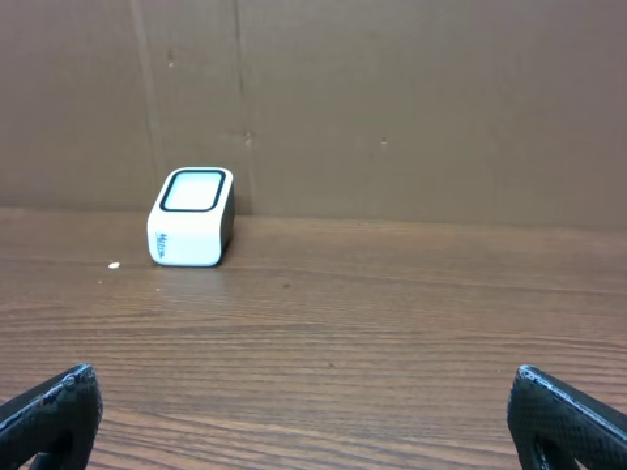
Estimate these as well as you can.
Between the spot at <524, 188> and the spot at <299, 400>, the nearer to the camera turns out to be the spot at <299, 400>.
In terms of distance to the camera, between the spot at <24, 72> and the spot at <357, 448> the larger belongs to the spot at <24, 72>.
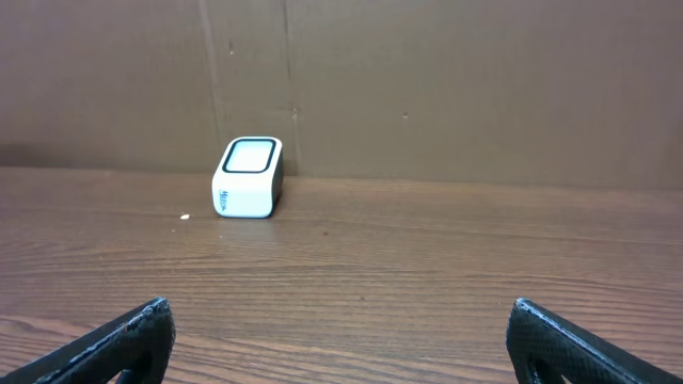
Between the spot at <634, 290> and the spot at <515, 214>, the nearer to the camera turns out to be the spot at <634, 290>.
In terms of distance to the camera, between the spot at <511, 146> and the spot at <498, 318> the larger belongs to the spot at <511, 146>.
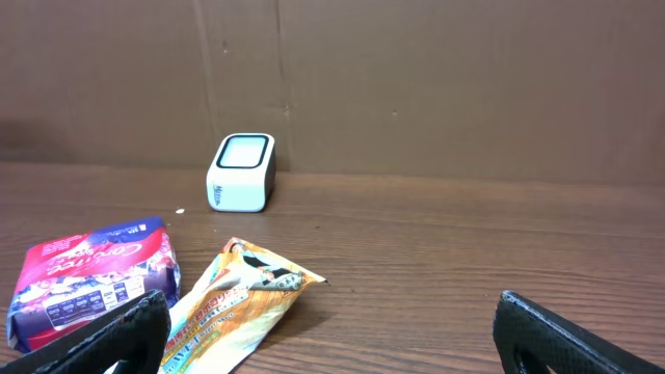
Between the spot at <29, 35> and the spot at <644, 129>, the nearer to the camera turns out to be the spot at <644, 129>.
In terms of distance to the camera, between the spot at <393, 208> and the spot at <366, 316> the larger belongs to the spot at <393, 208>.
